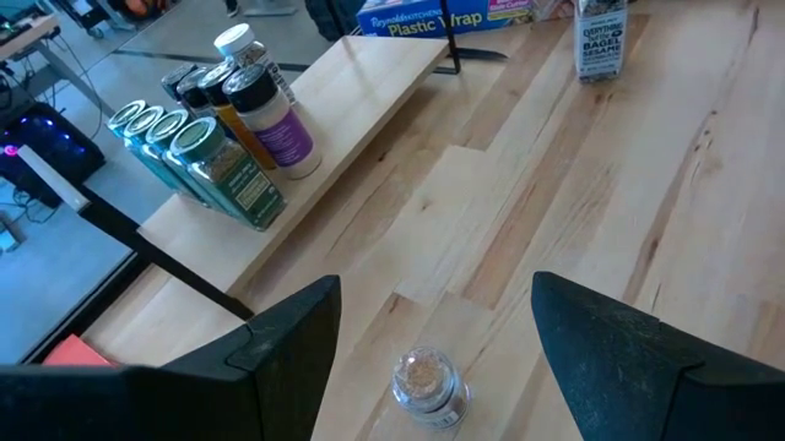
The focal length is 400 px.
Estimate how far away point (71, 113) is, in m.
3.237
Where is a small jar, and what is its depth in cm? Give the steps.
Pixel: (225, 169)
Opposite edges: (184, 128), (273, 219)
Size in the image = √((273 − 184)² + (219 − 128)²) = 127 px
Physical size ≈ 11.1 cm
Distance = focal length × physical size ÷ size in the image = 400 × 11.1 ÷ 127 = 35.0 cm
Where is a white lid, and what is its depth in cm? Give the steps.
Pixel: (236, 37)
Opposite edges: (218, 49), (250, 29)
Size in the image = √((250 − 218)² + (49 − 29)²) = 38 px
Physical size ≈ 4.3 cm
Distance = focal length × physical size ÷ size in the image = 400 × 4.3 ÷ 38 = 45.3 cm
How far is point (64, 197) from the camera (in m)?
0.270
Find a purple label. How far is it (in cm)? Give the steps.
Pixel: (287, 141)
Opposite edges: (276, 125), (298, 160)
Size in the image = √((298 − 276)² + (160 − 125)²) = 41 px
Physical size ≈ 4.1 cm
Distance = focal length × physical size ÷ size in the image = 400 × 4.1 ÷ 41 = 40.0 cm
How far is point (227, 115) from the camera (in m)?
0.388
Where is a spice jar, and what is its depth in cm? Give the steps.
Pixel: (254, 96)
Opposite edges: (239, 71), (307, 174)
Size in the image = √((307 − 239)² + (174 − 71)²) = 123 px
Physical size ≈ 11.5 cm
Distance = focal length × physical size ÷ size in the image = 400 × 11.5 ÷ 123 = 37.4 cm
